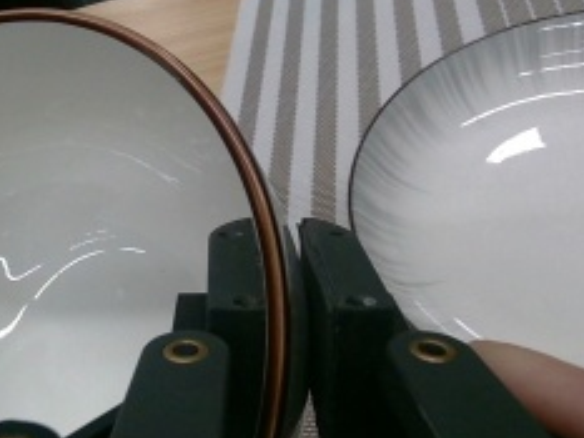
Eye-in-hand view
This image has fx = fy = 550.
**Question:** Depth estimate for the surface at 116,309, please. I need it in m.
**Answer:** About 0.165 m.

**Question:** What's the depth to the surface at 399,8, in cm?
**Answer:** Looks like 34.0 cm.

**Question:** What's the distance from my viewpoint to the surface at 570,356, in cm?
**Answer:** Roughly 18.7 cm.

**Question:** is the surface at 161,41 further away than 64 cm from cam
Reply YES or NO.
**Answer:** NO.

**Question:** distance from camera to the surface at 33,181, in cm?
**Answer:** Somewhere near 16.4 cm.

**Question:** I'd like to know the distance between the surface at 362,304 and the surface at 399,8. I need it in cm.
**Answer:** Around 30.2 cm, point to point.

